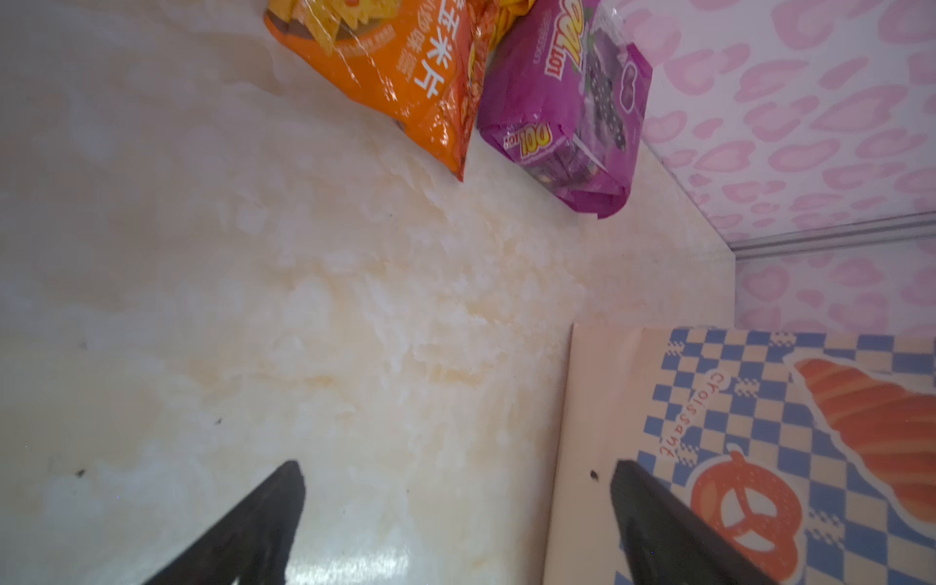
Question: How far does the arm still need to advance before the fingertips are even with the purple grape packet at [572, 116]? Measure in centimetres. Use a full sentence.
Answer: The approach depth from the fingertips to the purple grape packet at [572, 116] is about 21.2cm.

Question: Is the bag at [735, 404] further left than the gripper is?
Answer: no

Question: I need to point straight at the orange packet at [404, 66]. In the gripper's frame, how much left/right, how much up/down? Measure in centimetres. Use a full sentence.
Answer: Aligning the claw with the orange packet at [404, 66] in the tool frame takes 2.7cm to the left and 11.3cm up.

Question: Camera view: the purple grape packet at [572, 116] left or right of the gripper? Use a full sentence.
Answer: For alignment with the purple grape packet at [572, 116], the direction of travel is right.

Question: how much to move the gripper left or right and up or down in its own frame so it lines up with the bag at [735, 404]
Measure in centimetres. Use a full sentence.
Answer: The sideways and vertical offset from the gripper's axis to the bag at [735, 404] is 17.7cm to the right and 6.2cm down.

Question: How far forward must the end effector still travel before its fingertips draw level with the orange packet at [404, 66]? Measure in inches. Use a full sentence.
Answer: The axial distance from the jaws to the orange packet at [404, 66] is 6.5in.

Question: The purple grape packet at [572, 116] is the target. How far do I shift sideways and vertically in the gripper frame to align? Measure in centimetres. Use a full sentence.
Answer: Aligning the claw with the purple grape packet at [572, 116] in the gripper's frame takes 9.1cm to the right and 8.8cm up.

